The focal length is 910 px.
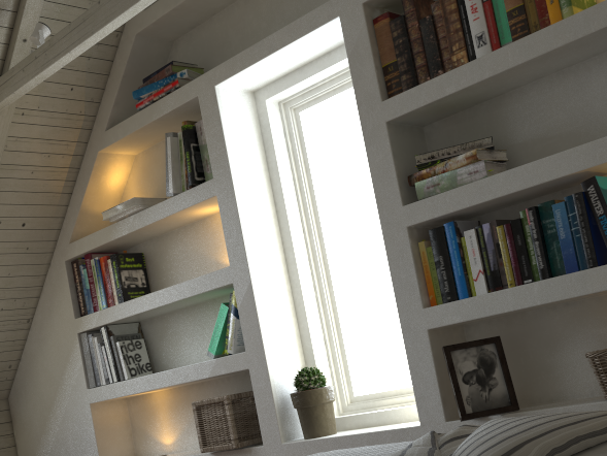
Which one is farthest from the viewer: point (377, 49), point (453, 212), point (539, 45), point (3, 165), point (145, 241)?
point (145, 241)

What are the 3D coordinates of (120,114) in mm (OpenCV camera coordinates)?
(-770, -473, 3842)

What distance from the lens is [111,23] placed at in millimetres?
2938

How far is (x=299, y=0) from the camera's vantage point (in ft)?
11.1

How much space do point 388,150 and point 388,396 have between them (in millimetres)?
919

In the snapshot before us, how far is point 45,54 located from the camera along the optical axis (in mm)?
3172

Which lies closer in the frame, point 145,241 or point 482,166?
point 482,166

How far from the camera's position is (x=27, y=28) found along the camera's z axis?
11.1ft

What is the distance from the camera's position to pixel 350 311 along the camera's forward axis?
343 centimetres

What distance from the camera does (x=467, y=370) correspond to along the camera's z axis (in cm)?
264

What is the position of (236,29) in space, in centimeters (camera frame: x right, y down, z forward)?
(-26, -76, 360)

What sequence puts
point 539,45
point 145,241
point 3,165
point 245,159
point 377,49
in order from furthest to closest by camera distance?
point 145,241, point 3,165, point 245,159, point 377,49, point 539,45

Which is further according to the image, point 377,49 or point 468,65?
point 377,49

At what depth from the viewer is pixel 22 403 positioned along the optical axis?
431 cm

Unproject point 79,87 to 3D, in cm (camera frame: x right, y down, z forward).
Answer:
(-91, -57, 374)

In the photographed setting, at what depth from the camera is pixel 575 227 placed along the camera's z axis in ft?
8.23

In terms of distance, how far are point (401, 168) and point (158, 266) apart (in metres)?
1.44

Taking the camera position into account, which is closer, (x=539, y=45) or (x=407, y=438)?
(x=539, y=45)

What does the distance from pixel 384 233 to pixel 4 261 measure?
1.89 metres

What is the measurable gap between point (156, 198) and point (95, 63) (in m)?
0.59

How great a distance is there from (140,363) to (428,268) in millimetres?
1580

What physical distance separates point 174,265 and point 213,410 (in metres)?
0.75

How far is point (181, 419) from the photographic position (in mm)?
3827
